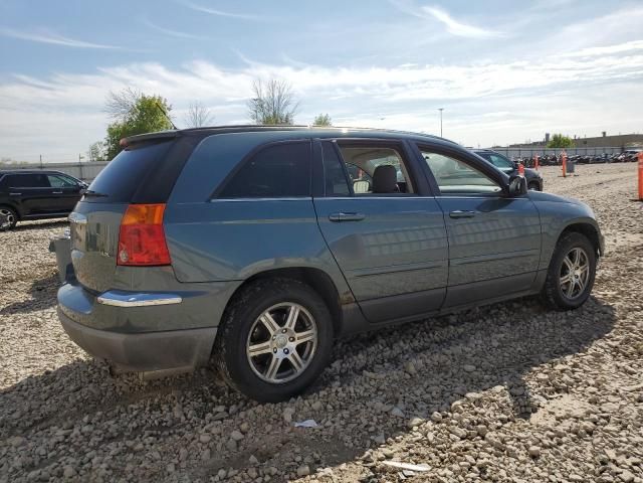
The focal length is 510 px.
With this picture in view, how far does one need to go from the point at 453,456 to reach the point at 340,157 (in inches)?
78.2

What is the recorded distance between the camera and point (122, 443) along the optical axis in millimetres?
2832

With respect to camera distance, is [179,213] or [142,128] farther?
[142,128]

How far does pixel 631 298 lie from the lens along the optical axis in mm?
4922

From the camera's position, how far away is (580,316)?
14.9ft

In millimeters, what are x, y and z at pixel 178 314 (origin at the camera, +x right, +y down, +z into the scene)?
(-792, 403, 2816)

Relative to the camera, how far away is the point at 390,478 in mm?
2432

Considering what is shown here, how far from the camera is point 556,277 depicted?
4578 millimetres

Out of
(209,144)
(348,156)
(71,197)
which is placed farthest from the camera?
(71,197)

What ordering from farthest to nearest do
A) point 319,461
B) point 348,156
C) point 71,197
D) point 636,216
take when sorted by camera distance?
point 71,197
point 636,216
point 348,156
point 319,461

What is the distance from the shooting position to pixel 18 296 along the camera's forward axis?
6.41 m

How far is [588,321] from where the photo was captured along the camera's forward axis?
443 cm

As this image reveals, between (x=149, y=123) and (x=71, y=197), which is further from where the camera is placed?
(x=149, y=123)

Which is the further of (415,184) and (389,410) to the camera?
(415,184)

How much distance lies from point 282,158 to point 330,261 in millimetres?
732

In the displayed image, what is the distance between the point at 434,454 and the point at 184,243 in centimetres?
173

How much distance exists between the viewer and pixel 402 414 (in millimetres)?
2992

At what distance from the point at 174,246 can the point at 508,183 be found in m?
2.87

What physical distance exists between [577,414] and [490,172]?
6.87 feet

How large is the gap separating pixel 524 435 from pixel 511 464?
29cm

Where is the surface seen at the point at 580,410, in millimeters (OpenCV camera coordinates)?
(1509, 981, 2969)

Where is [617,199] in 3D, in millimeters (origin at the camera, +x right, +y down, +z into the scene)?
(7864, -1108, 13531)

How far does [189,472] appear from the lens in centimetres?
254
